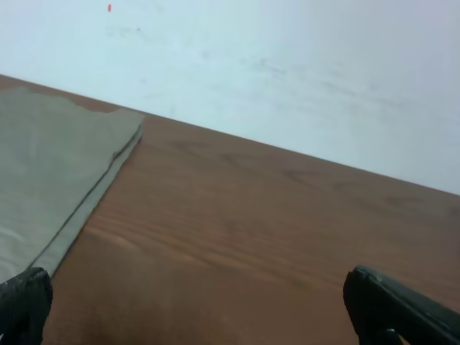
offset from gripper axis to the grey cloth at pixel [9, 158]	left 22.7 cm; down 7.4 cm
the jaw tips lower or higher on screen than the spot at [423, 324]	higher
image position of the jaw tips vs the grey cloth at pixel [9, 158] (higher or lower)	lower
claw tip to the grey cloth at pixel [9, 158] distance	35.7 cm
